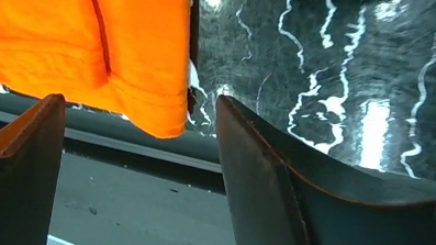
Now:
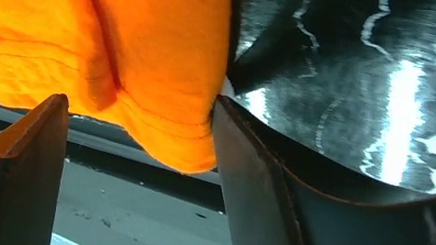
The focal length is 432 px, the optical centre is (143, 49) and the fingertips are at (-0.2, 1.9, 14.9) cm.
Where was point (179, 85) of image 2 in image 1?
[157, 64]
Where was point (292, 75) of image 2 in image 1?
[236, 58]
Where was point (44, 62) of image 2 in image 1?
[52, 55]
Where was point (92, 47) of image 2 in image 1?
[92, 40]
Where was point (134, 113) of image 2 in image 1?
[122, 90]
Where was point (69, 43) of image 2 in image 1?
[74, 38]
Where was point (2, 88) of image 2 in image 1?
[14, 79]
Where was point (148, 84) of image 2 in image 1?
[134, 64]
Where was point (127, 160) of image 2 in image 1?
[114, 150]
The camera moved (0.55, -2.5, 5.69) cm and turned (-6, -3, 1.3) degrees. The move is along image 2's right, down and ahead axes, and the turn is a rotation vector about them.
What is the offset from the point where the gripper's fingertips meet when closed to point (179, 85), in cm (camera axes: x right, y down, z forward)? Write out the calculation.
Match in image 1: (157, 64)
Lens distortion: small
With the camera's turn undone = (157, 64) rotated by (6, 3, -1.3) degrees = (180, 18)
Shift in y = 18 − 85 = -67 px
Pixels from centre = 18 − 49 = -31 px
Depth = (focal length × move down − pixels from centre × move ahead) / shift = (432 × (-2.5) − (-31) × 5.69) / (-67) = (-1080 − (-176.39)) / (-67) = -903.61 / (-67) = 13.5 cm
Right of the camera = (x − centre x) × depth / focal length = (179 − 143) × 13.5 / 432 = 1.1 cm
Down from the camera = (y − centre y) × depth / focal length = (85 − 49) × 13.5 / 432 = 1.1 cm
Offset = (right, down, depth) − fingertips = (1.1, 1.1, 13.5) − (-0.2, 1.9, 14.9) = (1.3, -0.8, -1.4) cm
Would the fingertips close on that exact spot? maybe
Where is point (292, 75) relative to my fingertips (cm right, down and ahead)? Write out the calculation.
Match in image 1: (236, 58)
Lens distortion: small
With the camera's turn undone = (236, 58) rotated by (6, 3, -1.3) degrees = (260, 10)
Shift in y = 10 − 75 = -65 px
Pixels from centre = 10 − 49 = -39 px
Depth = (focal length × move down − pixels from centre × move ahead) / shift = (432 × (-2.5) − (-39) × 5.69) / (-65) = (-1080 − (-221.91)) / (-65) = -858.09 / (-65) = 13.2 cm
Right of the camera = (x − centre x) × depth / focal length = (292 − 143) × 13.2 / 432 = 4.6 cm
Down from the camera = (y − centre y) × depth / focal length = (75 − 49) × 13.2 / 432 = 0.8 cm
Offset = (right, down, depth) − fingertips = (4.6, 0.8, 13.2) − (-0.2, 1.9, 14.9) = (4.8, -1.1, -1.7) cm
Would the fingertips close on that exact spot? no
